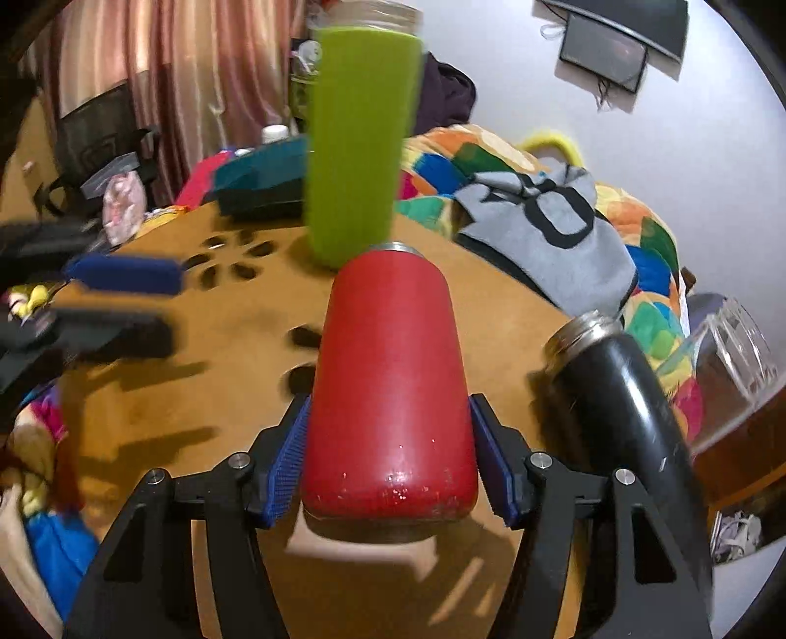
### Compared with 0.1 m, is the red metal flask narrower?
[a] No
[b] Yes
b

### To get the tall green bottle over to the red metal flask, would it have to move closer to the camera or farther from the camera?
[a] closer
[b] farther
a

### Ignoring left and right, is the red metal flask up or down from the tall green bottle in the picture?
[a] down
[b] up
a

